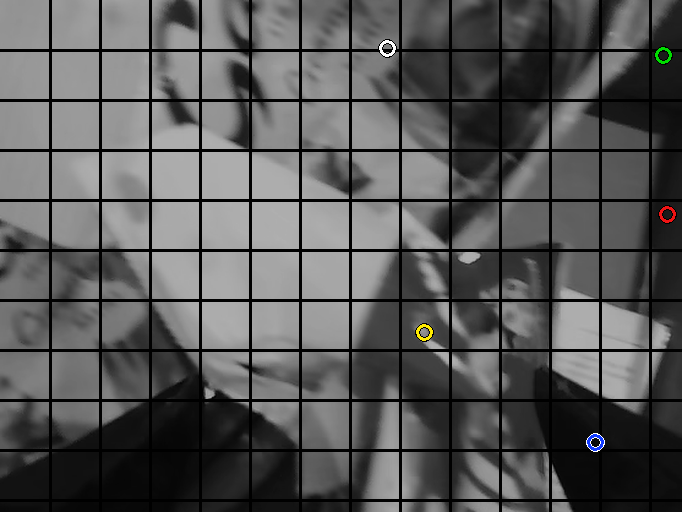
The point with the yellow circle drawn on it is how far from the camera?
Estimated at 89 millimeters.
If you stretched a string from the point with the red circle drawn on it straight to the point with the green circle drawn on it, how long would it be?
Approximately 50 millimeters.
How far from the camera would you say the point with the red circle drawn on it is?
The camera is 181 millimeters from the point with the red circle drawn on it.
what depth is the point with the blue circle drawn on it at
102 millimeters from the camera.
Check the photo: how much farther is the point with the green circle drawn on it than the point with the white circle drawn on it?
Looks like 53 millimeters.
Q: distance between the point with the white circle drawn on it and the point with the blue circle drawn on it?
87 millimeters
